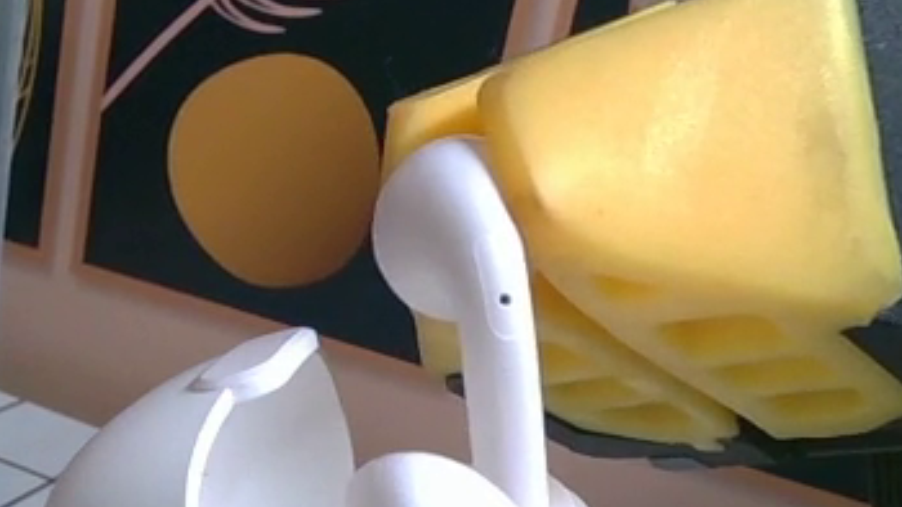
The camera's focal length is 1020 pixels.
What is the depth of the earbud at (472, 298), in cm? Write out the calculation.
Real span ≈ 2.7 cm
Edge pixels: (407, 159), (546, 455)
Span in pixels = √((546 - 407)² + (455 - 159)²) = 327 px
Distance = focal length · real span / span in pixels = 1020 · 2.7 / 327 = 8.4 cm
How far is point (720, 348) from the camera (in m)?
0.098
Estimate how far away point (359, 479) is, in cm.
6.6
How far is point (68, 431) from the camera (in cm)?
79.1
